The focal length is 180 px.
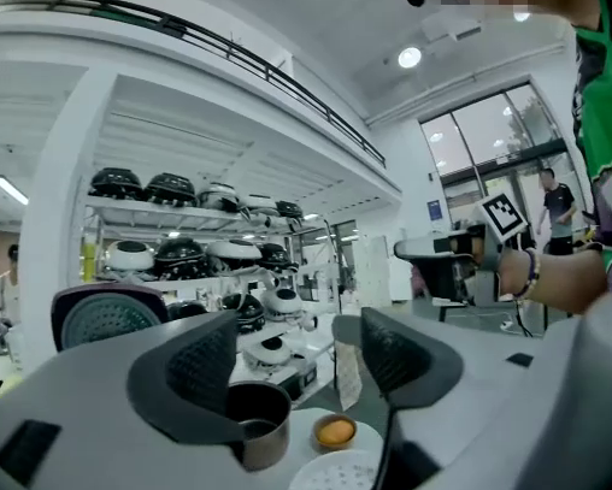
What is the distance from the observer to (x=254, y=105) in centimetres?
128.1

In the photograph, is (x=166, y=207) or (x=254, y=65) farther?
(x=254, y=65)

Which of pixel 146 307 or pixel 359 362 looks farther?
pixel 359 362

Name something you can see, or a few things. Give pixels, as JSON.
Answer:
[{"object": "inner pot", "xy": [256, 423]}]

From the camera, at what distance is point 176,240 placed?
3.265 feet

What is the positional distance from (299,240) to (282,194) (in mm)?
3756

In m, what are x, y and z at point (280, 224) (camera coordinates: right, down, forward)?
(-0.210, -0.165, 1.452)

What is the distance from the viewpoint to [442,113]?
11.937 ft

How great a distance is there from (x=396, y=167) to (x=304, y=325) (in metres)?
4.991

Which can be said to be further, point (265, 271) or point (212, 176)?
point (212, 176)

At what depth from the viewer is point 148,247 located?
0.899 meters

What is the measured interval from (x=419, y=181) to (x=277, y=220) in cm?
450.5

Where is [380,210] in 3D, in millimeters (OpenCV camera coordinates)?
(2165, -988, 5010)

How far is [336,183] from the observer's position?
359.1 centimetres

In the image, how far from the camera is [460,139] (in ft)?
11.364

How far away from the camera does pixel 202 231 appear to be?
1566mm

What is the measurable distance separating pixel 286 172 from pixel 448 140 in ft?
15.084

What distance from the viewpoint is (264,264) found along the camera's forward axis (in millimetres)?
1405
